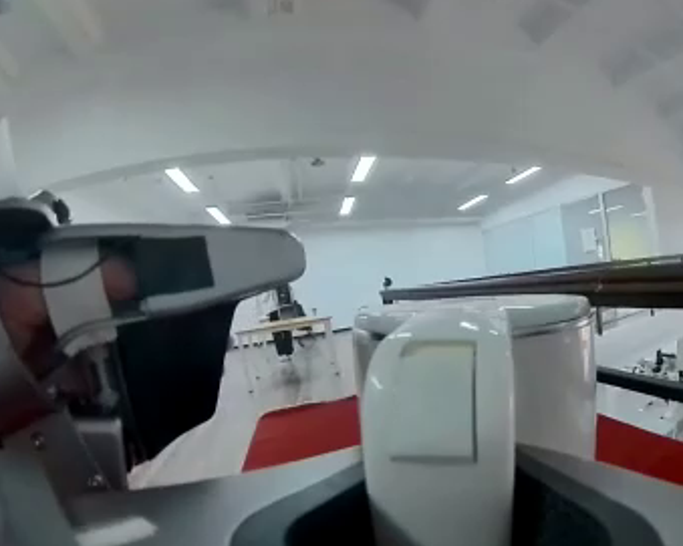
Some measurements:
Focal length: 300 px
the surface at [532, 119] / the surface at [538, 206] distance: 324 centimetres.
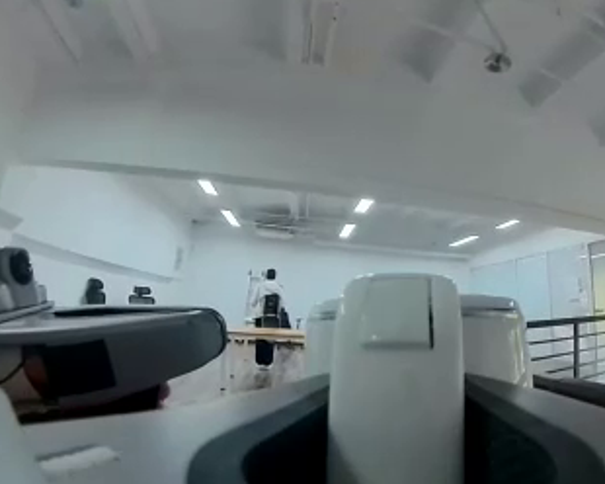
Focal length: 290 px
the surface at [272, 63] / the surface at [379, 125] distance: 117 centimetres.
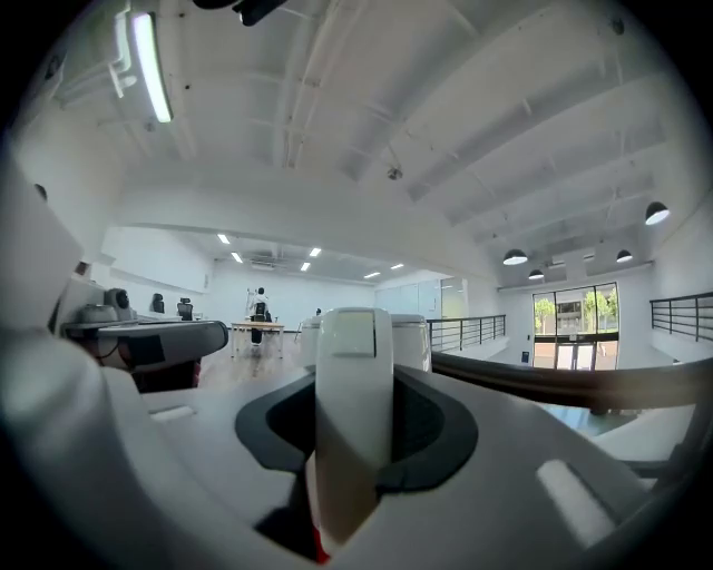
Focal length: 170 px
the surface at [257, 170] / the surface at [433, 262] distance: 369 centimetres.
